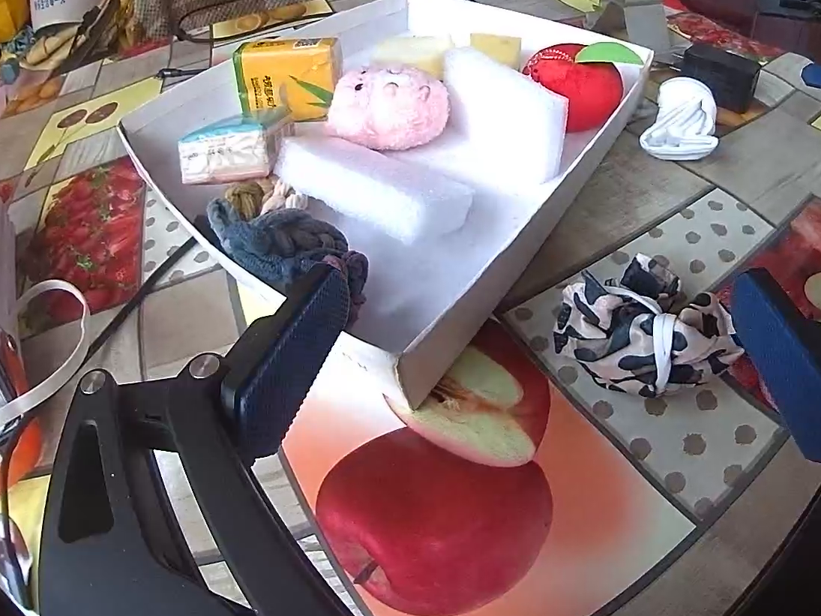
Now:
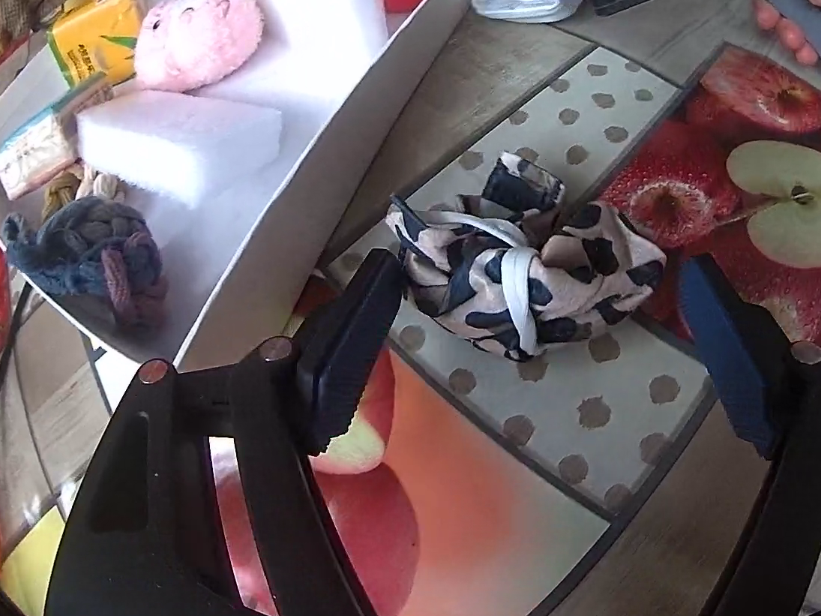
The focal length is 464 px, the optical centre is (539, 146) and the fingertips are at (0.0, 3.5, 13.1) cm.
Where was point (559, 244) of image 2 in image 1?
[689, 313]
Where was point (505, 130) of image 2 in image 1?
[646, 241]
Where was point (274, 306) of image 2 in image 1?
[463, 337]
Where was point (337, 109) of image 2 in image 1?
[542, 202]
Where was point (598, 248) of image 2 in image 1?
[709, 321]
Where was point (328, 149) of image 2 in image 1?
[532, 230]
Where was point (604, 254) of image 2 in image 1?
[712, 326]
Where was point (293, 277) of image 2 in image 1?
[479, 318]
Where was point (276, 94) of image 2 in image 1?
[461, 175]
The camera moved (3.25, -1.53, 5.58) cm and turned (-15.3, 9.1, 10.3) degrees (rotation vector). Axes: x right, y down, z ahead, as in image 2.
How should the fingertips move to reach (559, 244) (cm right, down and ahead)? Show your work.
Match in image 1: (689, 313)
Lens distortion: too large to triangulate
Depth by eye ≈ 10.7 cm
Right of the camera = (x − centre x) × depth / focal length = (559 − 539) × 10.7 / 464 = 0.5 cm
Down from the camera = (y − centre y) × depth / focal length = (244 − 146) × 10.7 / 464 = 2.3 cm
From the fingertips = (right, down, depth) − fingertips = (0.5, 2.3, 10.7) − (0.0, 3.5, 13.1) = (0.5, -1.2, -2.4) cm
Between the fingers? maybe
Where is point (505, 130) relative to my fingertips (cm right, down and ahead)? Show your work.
Match in image 1: (646, 241)
Lens distortion: too large to triangulate
Depth by eye ≈ 18.2 cm
Right of the camera = (x − centre x) × depth / focal length = (505 − 539) × 18.2 / 464 = -1.3 cm
Down from the camera = (y − centre y) × depth / focal length = (130 − 146) × 18.2 / 464 = -0.6 cm
From the fingertips = (right, down, depth) − fingertips = (-1.3, -0.6, 18.2) − (0.0, 3.5, 13.1) = (-1.3, -4.1, 5.1) cm
Between the fingers? no
